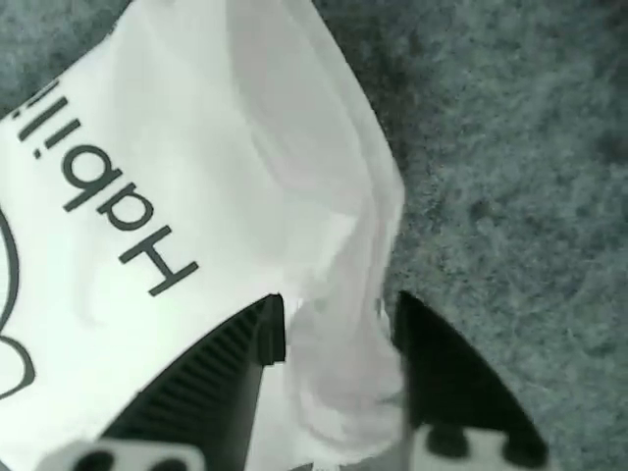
(1) Point (x=222, y=334) is how far from the camera?
[A] 4.4 inches [B] 2.9 inches
Solution: [A] 4.4 inches
(2) depth from camera for point (x=601, y=427)
[A] 16.1 inches [B] 5.2 inches [C] 7.6 inches [D] 11.0 inches
Solution: [C] 7.6 inches
(3) So how far away from us is point (x=182, y=419) in this picture?
[A] 0.7 inches [B] 1.5 inches [C] 3.3 inches
Solution: [C] 3.3 inches
(4) How far would I have to move to get from point (x=222, y=334) to point (x=182, y=419) in a straight line?
[A] 1.1 inches [B] 0.2 inches [C] 0.5 inches [D] 2.3 inches
Solution: [A] 1.1 inches
(5) Tell me the distance between the camera and point (x=588, y=358).
[A] 3.8 inches [B] 7.1 inches
Solution: [B] 7.1 inches
(6) How far is point (x=601, y=427) to point (x=588, y=358)?
[A] 0.8 inches [B] 0.4 inches [C] 0.2 inches [D] 1.5 inches
Solution: [D] 1.5 inches
(7) Would point (x=249, y=26) be farther from the viewpoint than point (x=64, y=436)?
[A] Yes [B] No
Solution: [B] No
